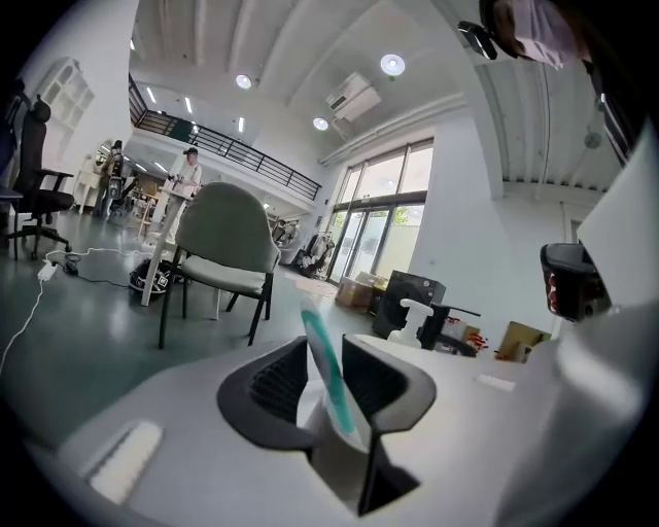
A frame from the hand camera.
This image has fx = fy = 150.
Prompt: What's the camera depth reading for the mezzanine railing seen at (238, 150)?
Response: I'd say 14.8 feet.

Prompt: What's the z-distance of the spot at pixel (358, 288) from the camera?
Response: Looks like 9.2 feet.

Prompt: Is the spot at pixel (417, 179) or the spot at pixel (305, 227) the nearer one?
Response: Looks like the spot at pixel (417, 179).

